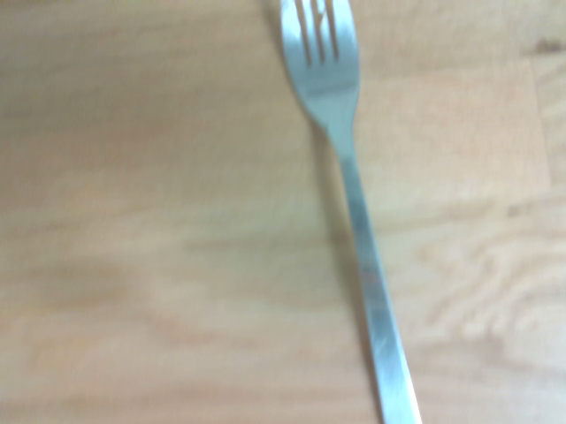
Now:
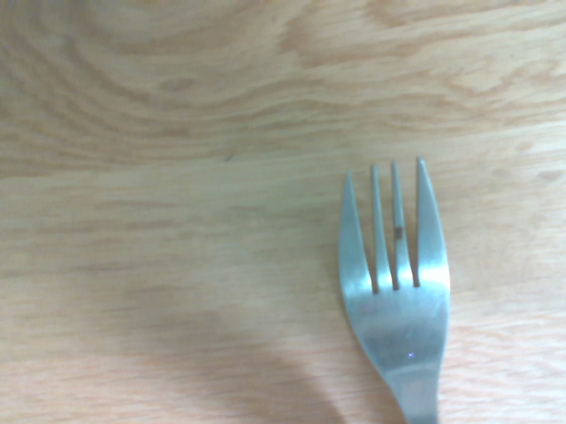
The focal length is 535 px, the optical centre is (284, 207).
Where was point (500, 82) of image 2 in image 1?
out of view
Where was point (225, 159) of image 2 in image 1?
out of view
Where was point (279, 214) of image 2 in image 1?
[240, 18]
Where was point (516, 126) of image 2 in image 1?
out of view
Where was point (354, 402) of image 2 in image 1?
[295, 145]
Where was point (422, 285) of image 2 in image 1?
[337, 57]
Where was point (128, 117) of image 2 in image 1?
out of view
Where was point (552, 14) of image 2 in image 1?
out of view
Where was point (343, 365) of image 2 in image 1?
[287, 120]
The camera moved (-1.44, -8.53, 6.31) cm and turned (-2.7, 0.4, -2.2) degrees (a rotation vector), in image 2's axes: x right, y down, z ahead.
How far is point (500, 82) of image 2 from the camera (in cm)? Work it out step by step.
In image 1: out of view, so can't triangulate
Depth ≈ 13.9 cm
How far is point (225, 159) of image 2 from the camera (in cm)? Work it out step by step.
In image 1: out of view, so can't triangulate
Depth ≈ 14.2 cm
